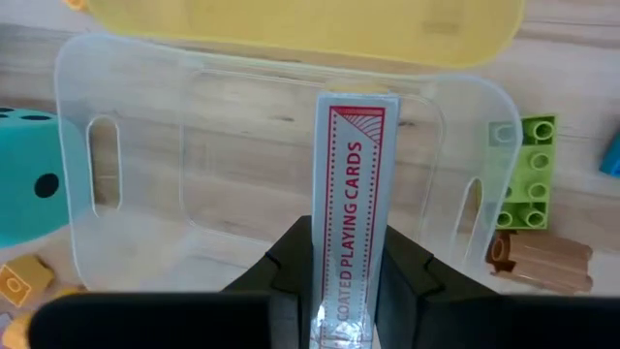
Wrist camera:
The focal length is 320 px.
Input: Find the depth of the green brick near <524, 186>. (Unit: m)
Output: About 0.171 m
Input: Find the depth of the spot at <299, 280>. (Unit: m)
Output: About 0.063 m
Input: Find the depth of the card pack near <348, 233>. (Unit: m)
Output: About 0.079 m
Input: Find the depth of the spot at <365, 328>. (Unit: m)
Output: About 0.086 m
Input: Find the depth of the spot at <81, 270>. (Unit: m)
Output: About 0.284 m
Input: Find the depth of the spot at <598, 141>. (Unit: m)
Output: About 0.174 m
